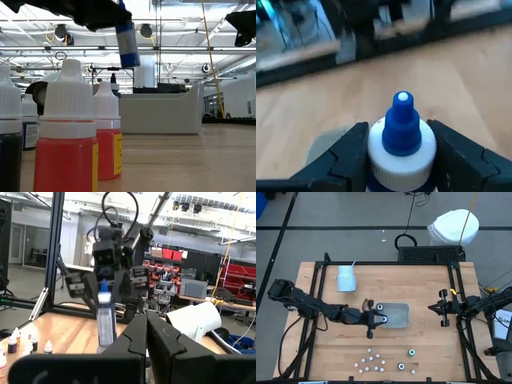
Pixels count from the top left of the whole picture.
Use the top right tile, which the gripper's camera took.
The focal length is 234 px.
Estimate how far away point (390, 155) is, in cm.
8.5
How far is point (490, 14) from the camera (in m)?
0.547
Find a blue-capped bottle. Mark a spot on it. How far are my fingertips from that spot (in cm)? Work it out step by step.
Where the fingertips would meet: at (395, 127), depth: about 11.0 cm
Blue-capped bottle: at (399, 143), depth: about 8.1 cm
Forward = object depth - fingertip depth = 8.1 - 11.0 = -2.9 cm
Right of the fingertips: about -0.1 cm
Down from the fingertips: about 0.1 cm
Straight-line distance = sqrt(forward^2 + right^2 + down^2) = sqrt((-2.9)^2 + (-0.1)^2 + 0.1^2) = 2.9 cm
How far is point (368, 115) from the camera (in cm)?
41.9
